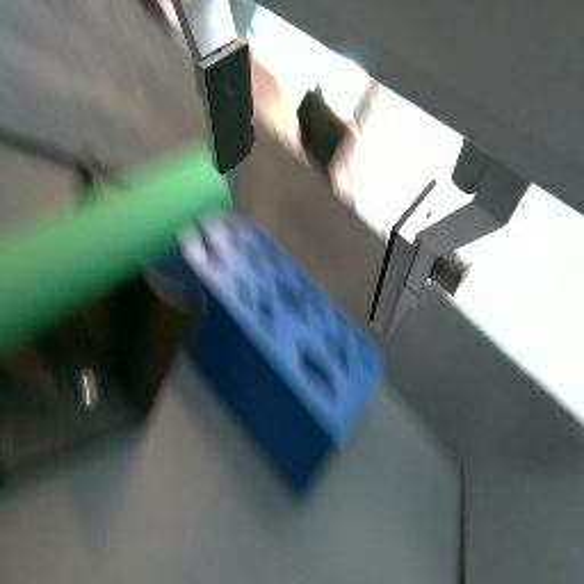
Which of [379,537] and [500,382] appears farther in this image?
[500,382]

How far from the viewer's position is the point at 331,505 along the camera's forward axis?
27.9cm

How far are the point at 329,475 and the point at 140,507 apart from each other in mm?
170

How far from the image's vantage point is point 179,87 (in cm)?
57.1

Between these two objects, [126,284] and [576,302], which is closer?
[126,284]

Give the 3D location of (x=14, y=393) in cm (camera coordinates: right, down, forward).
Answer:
(-13.3, 3.8, 17.3)

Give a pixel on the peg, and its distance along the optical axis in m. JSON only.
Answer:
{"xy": [92, 240], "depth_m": 0.183}

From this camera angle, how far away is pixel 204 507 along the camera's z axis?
20.5cm

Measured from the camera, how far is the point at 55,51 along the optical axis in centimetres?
39.3

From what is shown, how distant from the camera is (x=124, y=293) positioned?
0.216m

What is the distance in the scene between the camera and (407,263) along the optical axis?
4.41 inches

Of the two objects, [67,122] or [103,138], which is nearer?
[67,122]

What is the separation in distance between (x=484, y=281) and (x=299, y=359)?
2.441 feet

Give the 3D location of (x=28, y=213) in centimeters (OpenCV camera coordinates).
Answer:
(-21.2, -4.9, 29.1)

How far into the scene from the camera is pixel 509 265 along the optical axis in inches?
33.01

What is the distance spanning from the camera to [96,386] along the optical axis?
206 millimetres

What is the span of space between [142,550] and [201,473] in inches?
2.23

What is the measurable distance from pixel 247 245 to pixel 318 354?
0.149m

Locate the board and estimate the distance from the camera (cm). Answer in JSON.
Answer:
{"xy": [274, 343], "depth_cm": 28.3}
